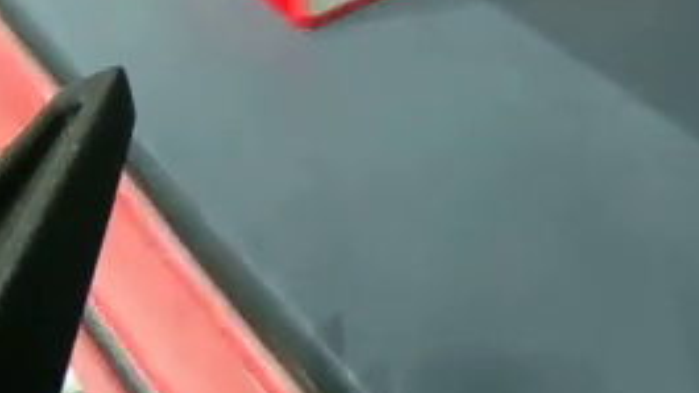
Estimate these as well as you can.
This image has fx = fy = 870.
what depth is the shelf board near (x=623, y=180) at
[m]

0.232 m.

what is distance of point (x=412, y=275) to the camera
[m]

0.216 m.

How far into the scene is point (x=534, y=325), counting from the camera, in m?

0.207 m.

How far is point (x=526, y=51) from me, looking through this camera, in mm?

265 mm.

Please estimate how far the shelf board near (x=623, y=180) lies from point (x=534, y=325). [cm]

5.3 cm.

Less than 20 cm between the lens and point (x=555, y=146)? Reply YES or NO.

NO.

